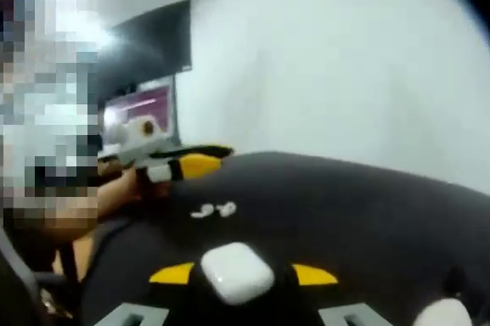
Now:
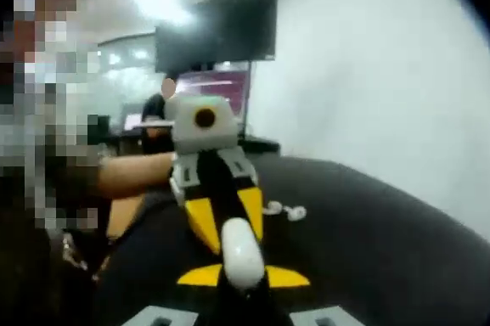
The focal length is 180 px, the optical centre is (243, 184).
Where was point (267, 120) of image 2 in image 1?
[199, 127]
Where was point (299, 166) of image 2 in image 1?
[233, 165]
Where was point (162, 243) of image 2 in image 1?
[120, 264]
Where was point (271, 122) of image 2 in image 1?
[203, 128]
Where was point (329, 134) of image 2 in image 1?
[259, 127]
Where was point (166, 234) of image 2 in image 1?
[122, 256]
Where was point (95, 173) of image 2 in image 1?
[51, 219]
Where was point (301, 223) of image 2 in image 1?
[235, 217]
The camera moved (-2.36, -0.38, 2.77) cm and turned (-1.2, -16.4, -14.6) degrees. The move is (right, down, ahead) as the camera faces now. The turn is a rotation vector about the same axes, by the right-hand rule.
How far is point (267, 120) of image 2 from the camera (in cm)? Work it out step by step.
Same point in image 1: (199, 127)
Lens distortion: small
Without the rotation = (199, 127) rotated by (1.2, 16.4, 14.6) degrees = (267, 121)
Shift in y = 121 - 120 = 1 px, too small to triangulate
Depth by eye ~ 160.9 cm
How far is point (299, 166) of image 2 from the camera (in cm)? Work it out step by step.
Same point in image 1: (233, 165)
Lens distortion: small
Without the rotation = (233, 165) rotated by (1.2, 16.4, 14.6) degrees = (291, 165)
Shift in x = 291 - 299 = -8 px, too small to triangulate
Depth by eye ~ 54.7 cm
